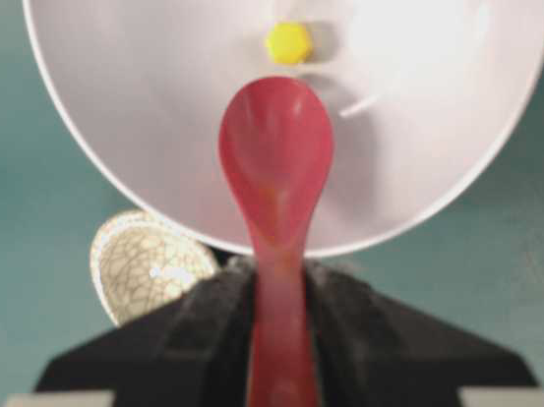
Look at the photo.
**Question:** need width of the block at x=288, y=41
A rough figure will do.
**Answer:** 15 mm

